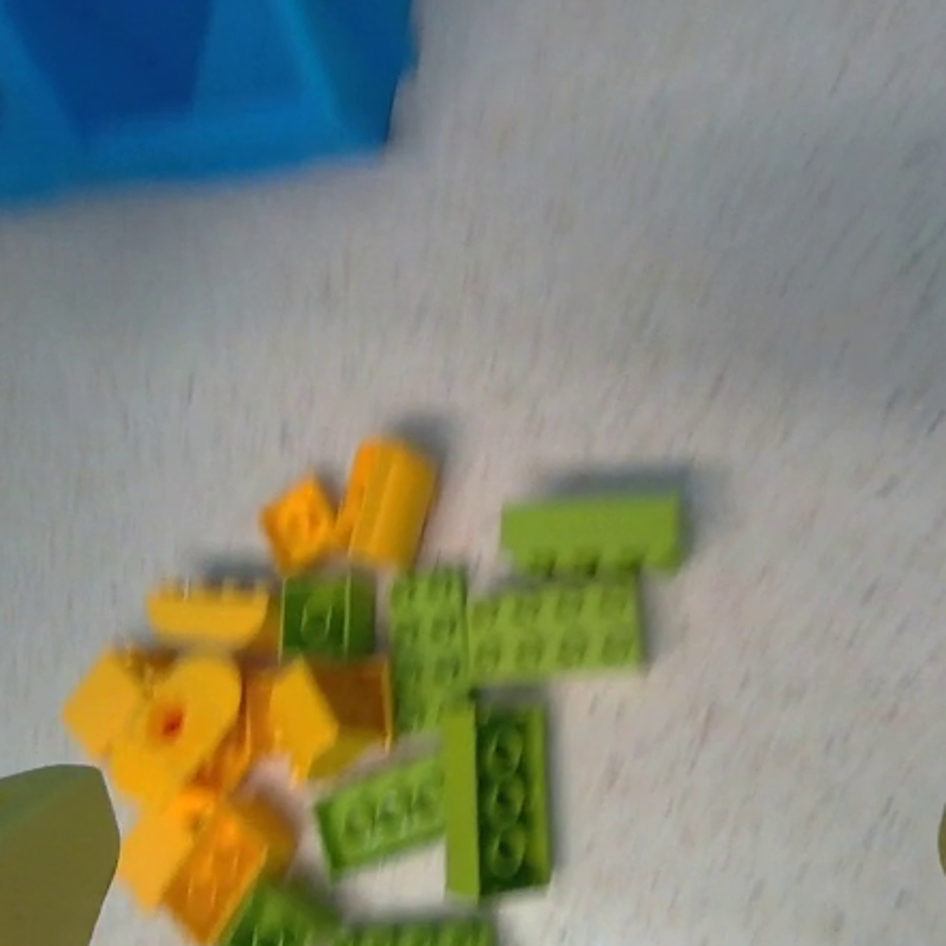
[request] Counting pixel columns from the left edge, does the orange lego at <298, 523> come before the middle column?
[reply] yes
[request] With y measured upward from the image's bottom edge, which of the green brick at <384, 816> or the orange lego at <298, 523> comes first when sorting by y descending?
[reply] the orange lego
